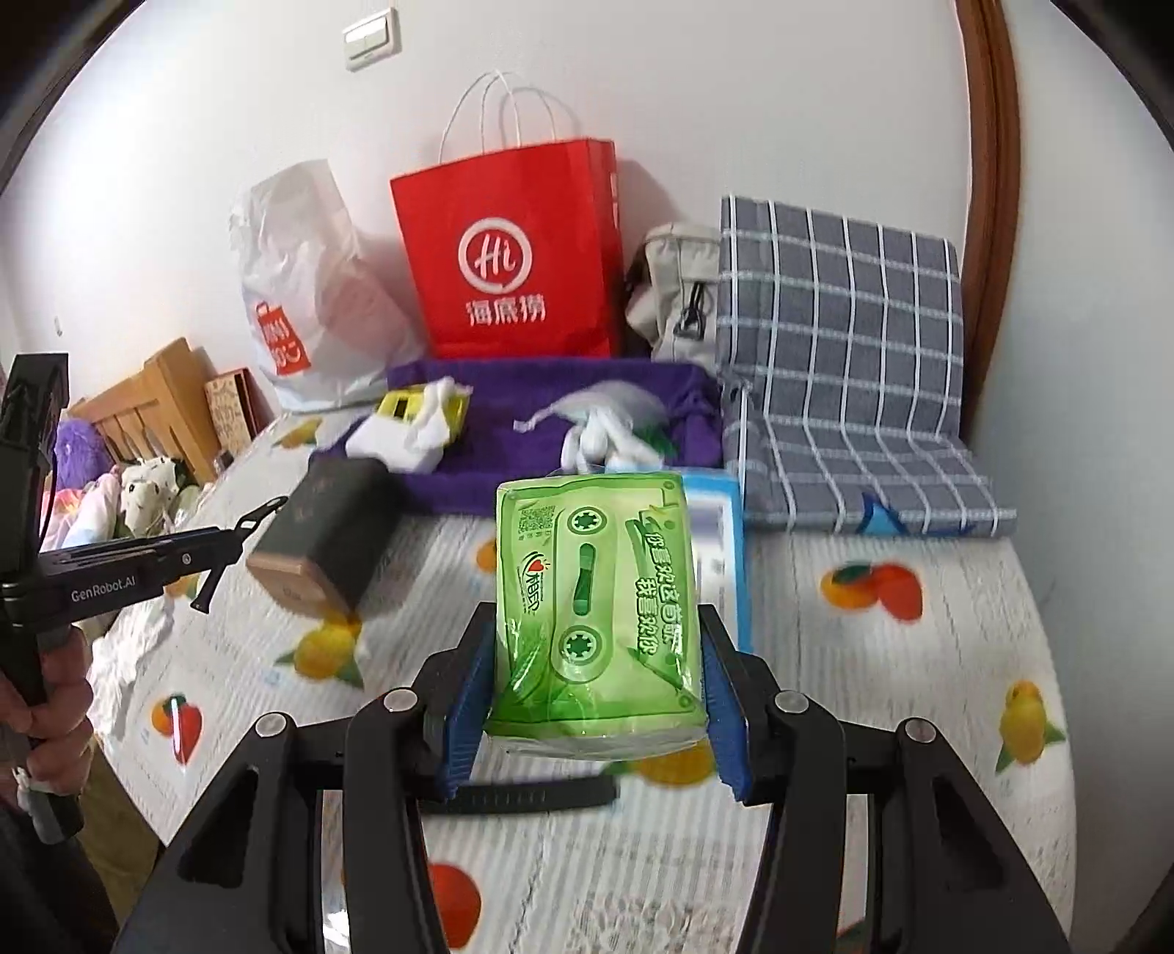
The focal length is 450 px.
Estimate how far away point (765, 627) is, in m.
0.262
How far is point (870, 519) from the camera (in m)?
0.291
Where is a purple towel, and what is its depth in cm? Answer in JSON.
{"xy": [491, 455], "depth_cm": 41.1}
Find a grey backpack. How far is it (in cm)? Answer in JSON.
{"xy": [674, 269], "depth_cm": 42.3}
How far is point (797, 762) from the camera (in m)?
0.058
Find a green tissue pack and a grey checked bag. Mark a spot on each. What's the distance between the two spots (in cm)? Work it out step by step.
Green tissue pack: at (596, 667), depth: about 9.7 cm
Grey checked bag: at (837, 316), depth: about 34.9 cm
Gap across the image: about 30.2 cm
Depth gap = 34.9 - 9.7 = 25.2 cm
Distance = sqrt(gap across the image^2 + depth gap^2) = sqrt(30.2^2 + 25.2^2) = 39.3 cm
